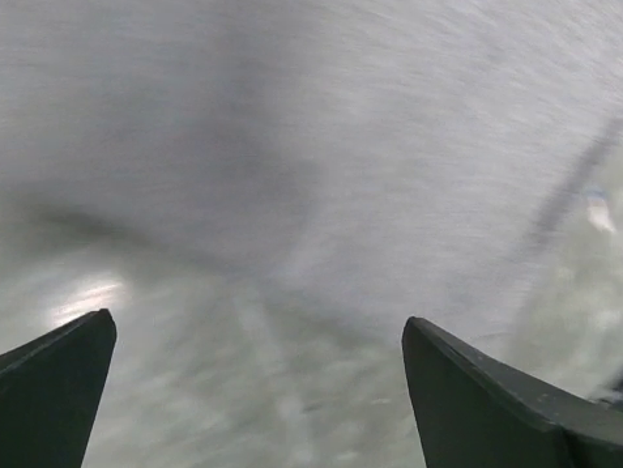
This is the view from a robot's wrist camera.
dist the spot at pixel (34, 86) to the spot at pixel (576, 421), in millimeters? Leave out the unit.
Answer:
169
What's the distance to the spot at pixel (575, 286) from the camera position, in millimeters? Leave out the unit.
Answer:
284
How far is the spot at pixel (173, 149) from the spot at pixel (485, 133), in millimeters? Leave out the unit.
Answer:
132
